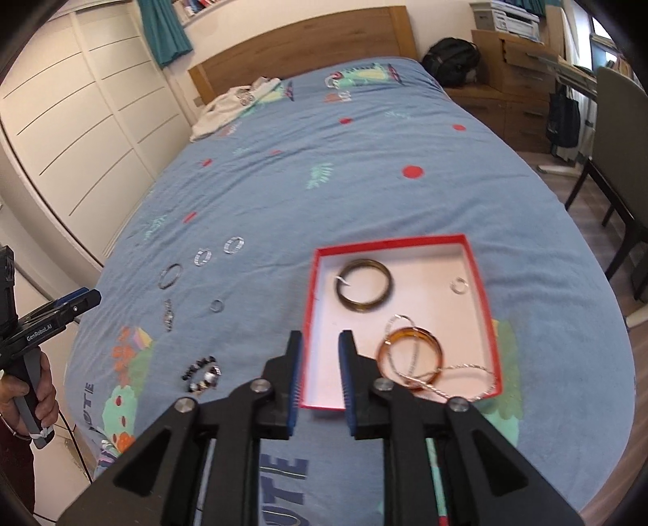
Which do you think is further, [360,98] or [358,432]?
[360,98]

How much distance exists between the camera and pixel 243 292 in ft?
1.23

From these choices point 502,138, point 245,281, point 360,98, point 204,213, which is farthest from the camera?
point 502,138

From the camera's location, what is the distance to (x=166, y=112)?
52.37 inches

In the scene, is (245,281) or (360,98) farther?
(360,98)

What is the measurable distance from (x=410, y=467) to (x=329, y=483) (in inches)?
9.03

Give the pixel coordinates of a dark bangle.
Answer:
(363, 290)

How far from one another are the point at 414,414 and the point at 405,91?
1.18m

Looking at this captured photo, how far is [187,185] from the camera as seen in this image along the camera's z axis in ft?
2.42

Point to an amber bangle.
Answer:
(412, 358)

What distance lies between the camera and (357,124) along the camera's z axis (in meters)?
0.65

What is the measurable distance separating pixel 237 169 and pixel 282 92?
78.3 centimetres

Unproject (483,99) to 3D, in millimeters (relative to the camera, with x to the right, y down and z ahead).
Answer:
(968, -1026, 957)

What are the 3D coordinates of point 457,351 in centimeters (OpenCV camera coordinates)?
(15.2, 8.7, 23.7)

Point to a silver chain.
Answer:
(466,374)

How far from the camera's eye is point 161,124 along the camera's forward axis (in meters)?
1.31

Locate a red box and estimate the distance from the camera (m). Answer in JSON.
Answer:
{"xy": [480, 293], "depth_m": 0.238}

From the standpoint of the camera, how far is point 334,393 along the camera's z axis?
0.25 m

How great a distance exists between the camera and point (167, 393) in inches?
12.15

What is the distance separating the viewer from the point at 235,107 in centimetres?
111.5

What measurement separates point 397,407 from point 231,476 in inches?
2.00

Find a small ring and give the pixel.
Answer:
(459, 285)
